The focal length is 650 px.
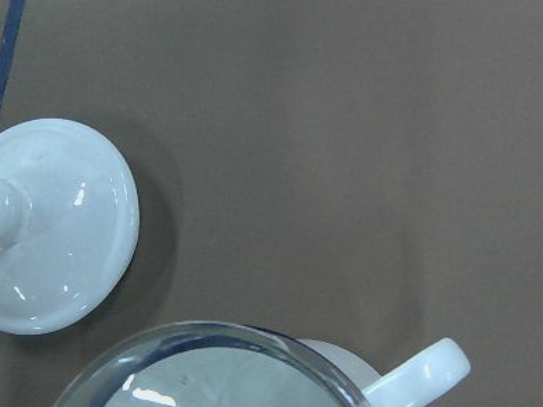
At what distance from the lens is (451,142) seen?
288mm

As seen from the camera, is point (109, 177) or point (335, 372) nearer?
point (335, 372)

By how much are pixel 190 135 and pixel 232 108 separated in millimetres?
26

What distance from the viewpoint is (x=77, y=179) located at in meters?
0.319

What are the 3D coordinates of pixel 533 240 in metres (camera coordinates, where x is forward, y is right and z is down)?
(0.269, 0.112, 0.016)

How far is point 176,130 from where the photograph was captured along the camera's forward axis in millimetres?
333

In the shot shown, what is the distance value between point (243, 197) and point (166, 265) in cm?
5.1

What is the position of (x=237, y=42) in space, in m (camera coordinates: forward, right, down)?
(0.331, -0.017, -0.082)

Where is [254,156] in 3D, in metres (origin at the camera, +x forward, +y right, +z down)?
(0.316, -0.008, -0.023)

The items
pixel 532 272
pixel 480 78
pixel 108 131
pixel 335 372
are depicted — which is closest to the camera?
pixel 335 372

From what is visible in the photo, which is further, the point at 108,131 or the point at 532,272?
the point at 108,131

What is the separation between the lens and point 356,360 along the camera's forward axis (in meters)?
0.279

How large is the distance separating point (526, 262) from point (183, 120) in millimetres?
179

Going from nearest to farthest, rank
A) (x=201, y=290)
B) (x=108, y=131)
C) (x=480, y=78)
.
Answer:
(x=480, y=78), (x=201, y=290), (x=108, y=131)

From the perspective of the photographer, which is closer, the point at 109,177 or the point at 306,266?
the point at 306,266

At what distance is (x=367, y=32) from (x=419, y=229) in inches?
3.91

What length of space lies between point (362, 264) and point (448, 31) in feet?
0.381

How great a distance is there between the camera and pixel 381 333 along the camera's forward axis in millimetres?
282

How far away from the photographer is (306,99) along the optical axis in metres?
0.313

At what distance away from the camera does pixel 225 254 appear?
0.312 m

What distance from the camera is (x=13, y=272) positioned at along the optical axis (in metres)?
0.316

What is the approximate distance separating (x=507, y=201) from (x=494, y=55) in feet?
0.224

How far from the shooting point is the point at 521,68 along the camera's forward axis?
28.4 centimetres
